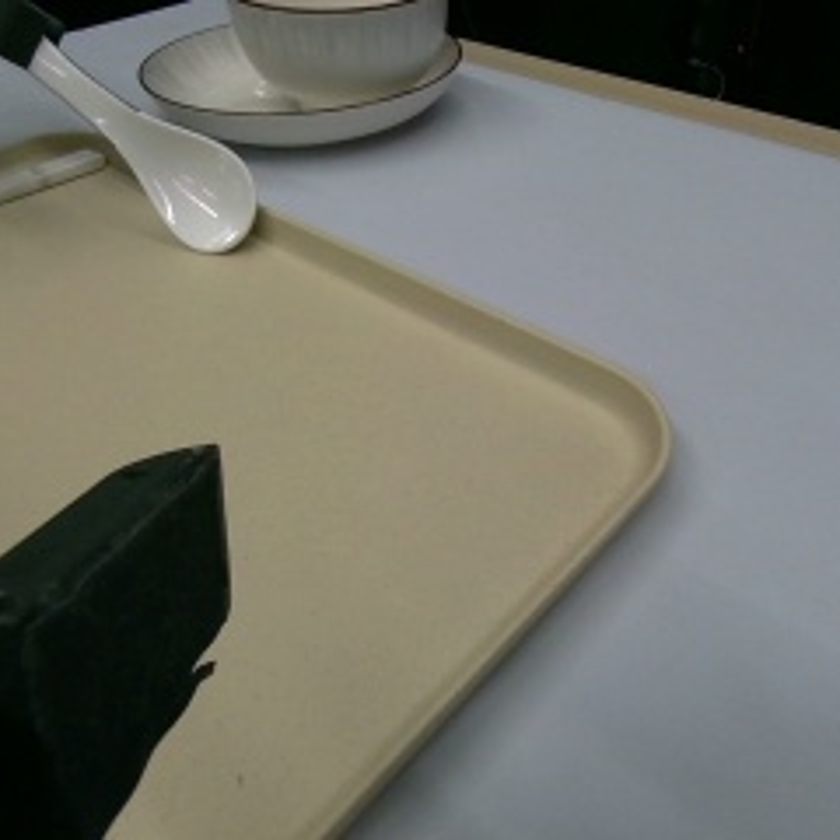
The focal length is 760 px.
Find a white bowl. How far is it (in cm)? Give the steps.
Location: (330, 47)
Opposite edges: (246, 49), (439, 49)
Size in pixels = 439 - 246 = 193 px
Actual size: about 9.7 cm
Depth = focal length * actual size / size in pixels = 760 * 9.7 / 193 = 38.2 cm
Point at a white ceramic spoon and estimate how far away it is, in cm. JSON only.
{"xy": [190, 169], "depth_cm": 32.4}
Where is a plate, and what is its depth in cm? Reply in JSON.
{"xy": [201, 78], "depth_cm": 44.0}
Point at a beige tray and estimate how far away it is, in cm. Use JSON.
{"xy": [19, 348], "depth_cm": 27.7}
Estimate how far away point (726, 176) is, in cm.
37.5
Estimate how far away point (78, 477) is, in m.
0.229
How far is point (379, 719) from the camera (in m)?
0.172
